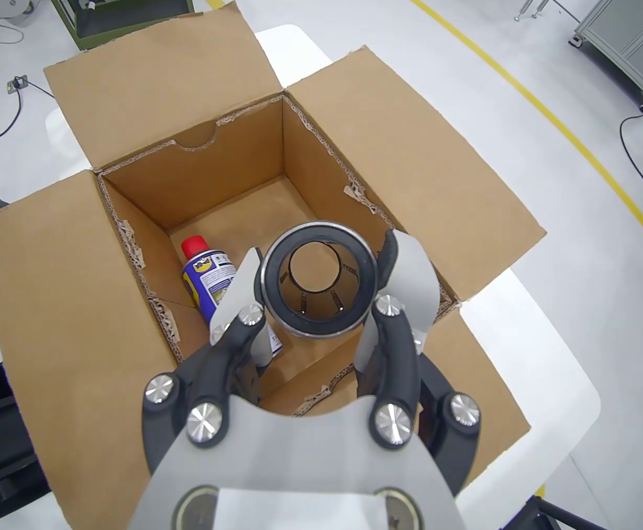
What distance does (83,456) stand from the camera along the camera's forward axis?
0.162 metres

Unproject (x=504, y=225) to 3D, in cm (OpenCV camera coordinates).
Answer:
(18.1, -3.8, 24.3)

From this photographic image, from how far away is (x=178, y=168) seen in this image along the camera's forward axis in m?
0.287

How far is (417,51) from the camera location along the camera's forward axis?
1550 millimetres

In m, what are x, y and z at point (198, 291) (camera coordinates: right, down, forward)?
(-0.153, 0.033, 0.301)

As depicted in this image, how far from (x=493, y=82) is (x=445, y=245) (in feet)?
6.877

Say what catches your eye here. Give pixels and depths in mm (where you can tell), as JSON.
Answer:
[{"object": "open cardboard box", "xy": [360, 122], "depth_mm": 268}, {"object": "hollow metal cylinder", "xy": [318, 284]}, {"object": "red cap", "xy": [194, 246], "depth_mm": 327}]

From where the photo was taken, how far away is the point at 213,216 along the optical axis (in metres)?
0.390

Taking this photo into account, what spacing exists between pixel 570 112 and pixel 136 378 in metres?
2.692

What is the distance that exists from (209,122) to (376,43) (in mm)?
1865

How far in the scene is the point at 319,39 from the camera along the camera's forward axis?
1433 millimetres

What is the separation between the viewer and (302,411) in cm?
21.0

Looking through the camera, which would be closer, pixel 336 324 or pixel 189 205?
pixel 336 324

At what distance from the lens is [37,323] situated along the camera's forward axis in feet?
0.588

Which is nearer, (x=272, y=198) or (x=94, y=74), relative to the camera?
(x=94, y=74)

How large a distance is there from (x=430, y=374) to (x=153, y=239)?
33.0 cm

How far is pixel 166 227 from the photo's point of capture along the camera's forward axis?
36.7 cm
